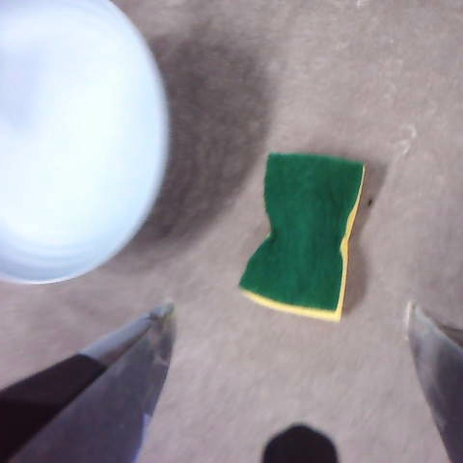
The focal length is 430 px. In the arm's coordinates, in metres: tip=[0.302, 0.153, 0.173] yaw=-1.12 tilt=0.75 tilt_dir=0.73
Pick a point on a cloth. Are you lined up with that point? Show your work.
Cloth: at (303, 234)
Going straight down, the gripper lands at: (354, 353)
Offset right in the picture ≈ -0.024 m
Offset up in the picture ≈ 0.069 m
Picture right, in the arm's axes = (cos(yaw), sin(yaw)) = (cos(-1.12), sin(-1.12)) = (0.436, -0.900)
Picture up, in the arm's axes = (-sin(yaw), cos(yaw)) = (0.900, 0.436)
Move = offset right * picture right + offset up * picture up = -0.024 * (0.436, -0.900) + 0.069 * (0.900, 0.436) = (0.052, 0.052) m
Target = tip + move = (0.302, 0.153) + (0.052, 0.052) = (0.354, 0.205) m
Length of the move = sqrt(0.052^2 + 0.052^2) = 0.074 m
Lined up (within 0.02 m)? 0.074 >= 0.02, so no
